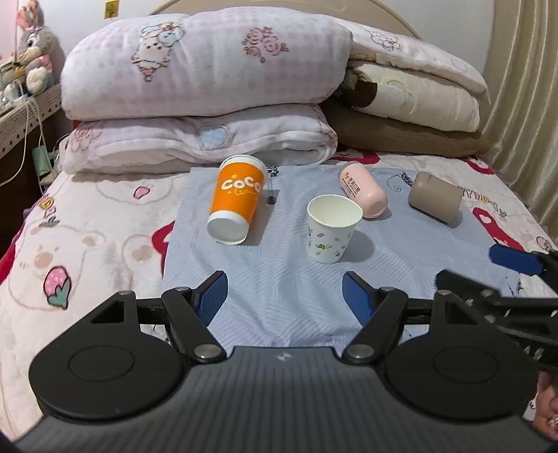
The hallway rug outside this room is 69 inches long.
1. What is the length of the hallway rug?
69 inches
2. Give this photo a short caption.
Cups on a bed, seen past a gripper
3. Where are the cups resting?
On a cloth on a bed
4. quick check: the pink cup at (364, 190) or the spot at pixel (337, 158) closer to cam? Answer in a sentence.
Looking at the pink cup at (364, 190) and the spot at pixel (337, 158), the camera sits closer to the pink cup at (364, 190).
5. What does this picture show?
A black gripper with blue-tipped jaws is held over a bed where several cups lie or stand on a light blue cloth, with folded bedding and pillows behind them.
